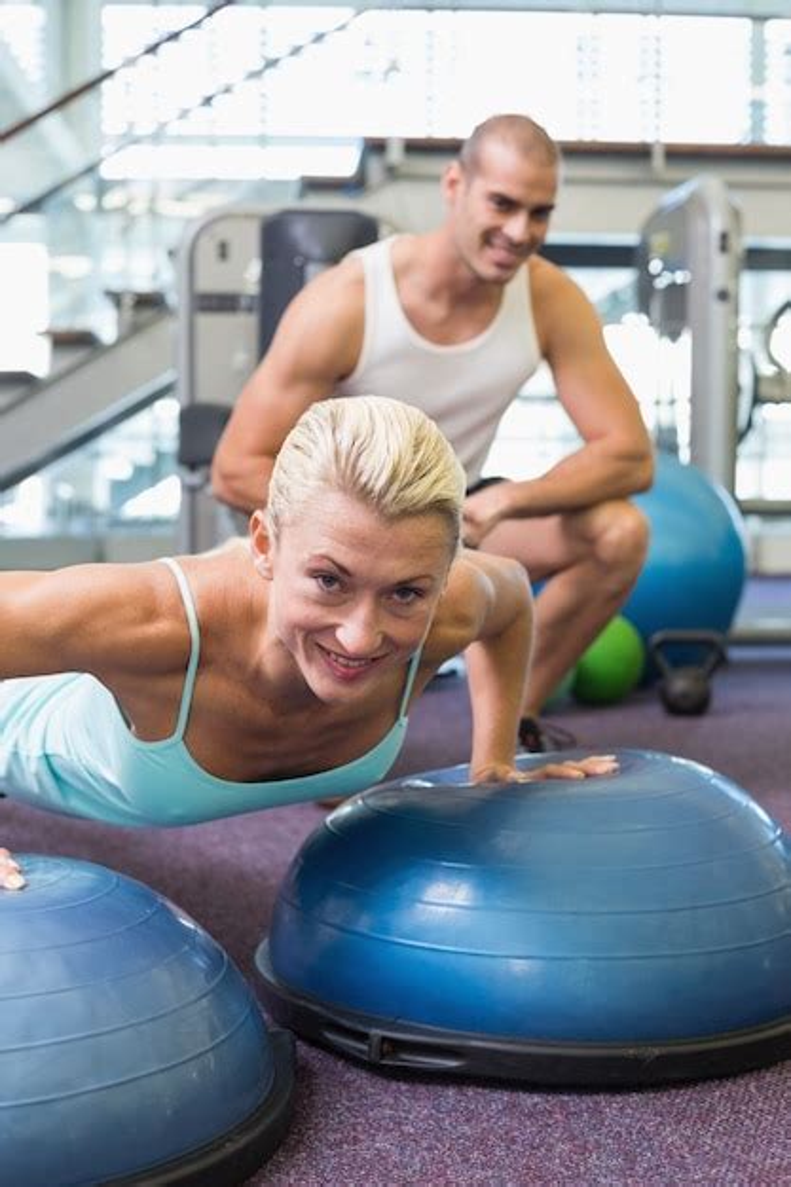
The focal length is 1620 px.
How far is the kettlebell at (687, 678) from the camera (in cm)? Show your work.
Endpoints: (687, 629), (687, 717)
Actual size ≈ 19.9 cm
Size in pixels = 717 - 629 = 88 px
Distance = focal length × actual size / size in pixels = 1620 × 19.9 / 88 = 366.3 cm
